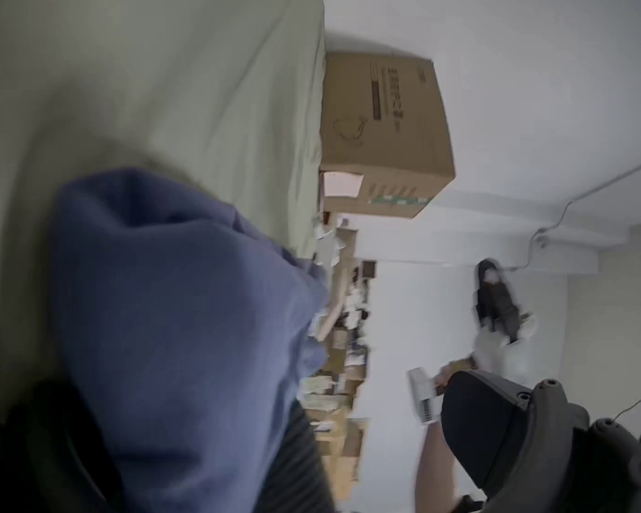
From this vantage point, how far off is point column 446, row 55? -> 0.86 m
What's the camera depth reading for point column 383, row 336? -> 3.33 m
Pick the farther one: point column 448, row 202 or point column 394, row 461. -> point column 394, row 461
How long would a straight line from point column 446, row 55 to point column 448, row 202 be? -> 1.91 m
